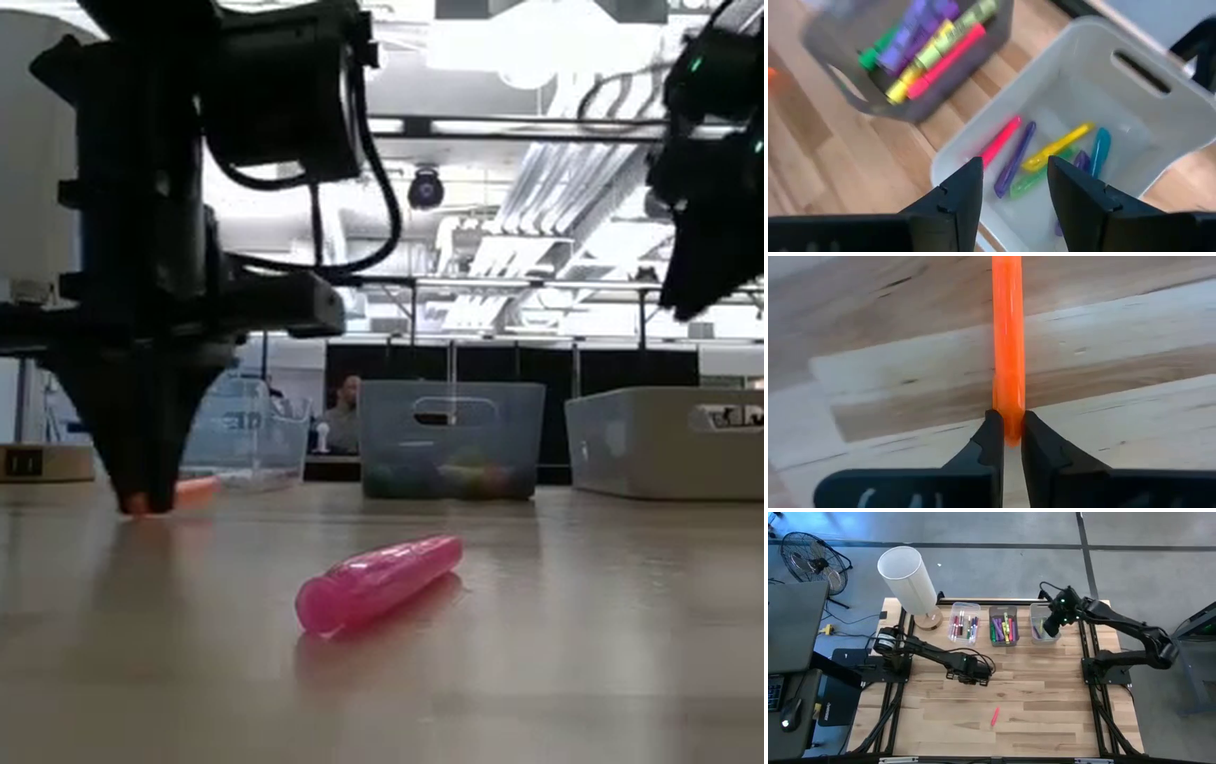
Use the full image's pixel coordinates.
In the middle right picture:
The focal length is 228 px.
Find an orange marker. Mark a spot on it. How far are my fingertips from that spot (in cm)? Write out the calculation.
Where the fingertips would meet: at (1014, 424), depth ~ 11.0 cm
Orange marker: at (1006, 347), depth ~ 8.1 cm
Ahead = object depth - fingertip depth = 8.1 - 11.0 = -2.9 cm
Right of the fingertips ~ -0.5 cm
Down from the fingertips ~ -3.2 cm
Straight-line distance = sqrt(ahead**2 + right**2 + down**2) = sqrt((-2.9)**2 + (-0.5)**2 + (-3.2)**2) = 4.3 cm
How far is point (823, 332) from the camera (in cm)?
8.3
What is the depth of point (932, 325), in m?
0.082
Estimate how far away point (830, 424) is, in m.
0.097
